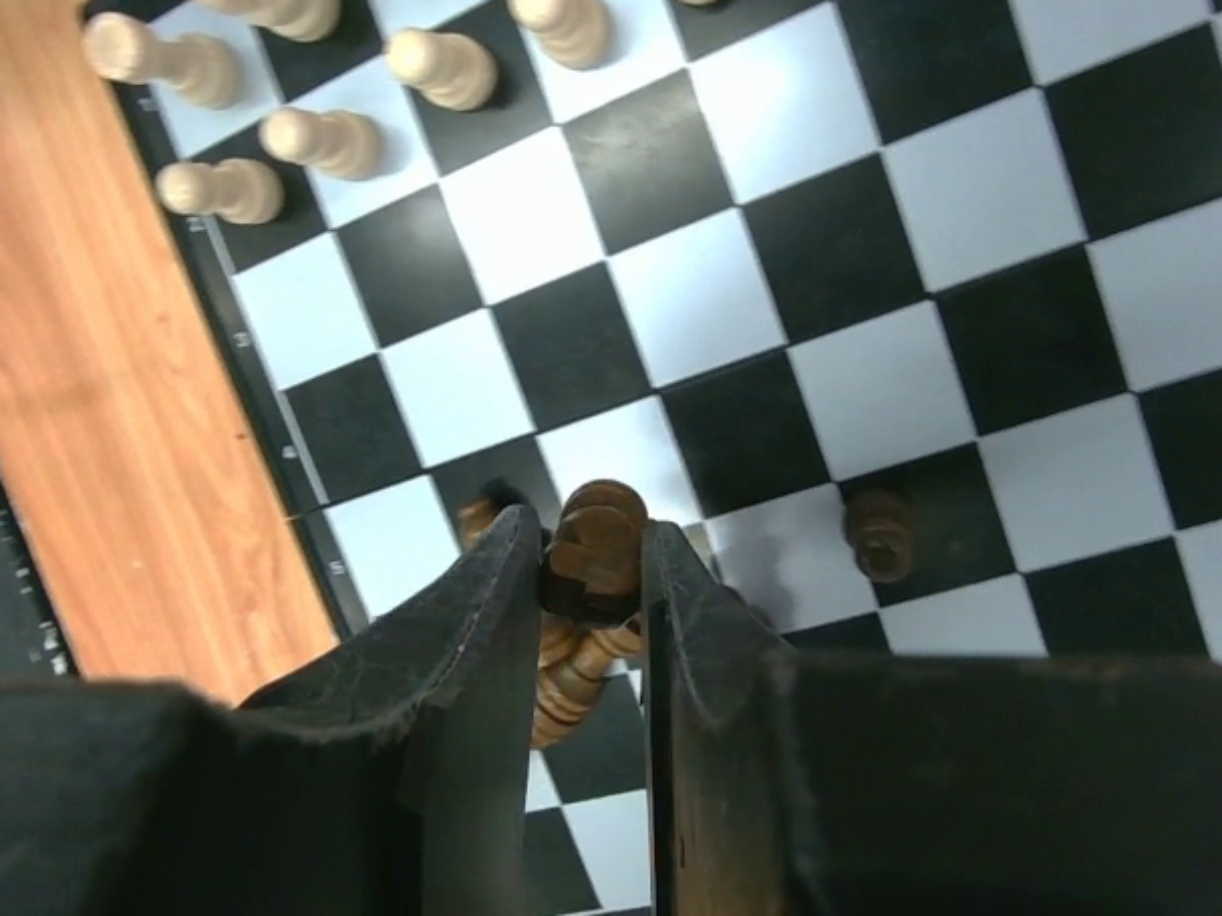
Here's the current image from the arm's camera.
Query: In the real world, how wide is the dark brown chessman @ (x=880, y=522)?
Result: About 1.4 centimeters
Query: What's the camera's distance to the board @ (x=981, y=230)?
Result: About 17.8 centimeters
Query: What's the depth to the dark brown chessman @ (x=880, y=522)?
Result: About 17.8 centimeters
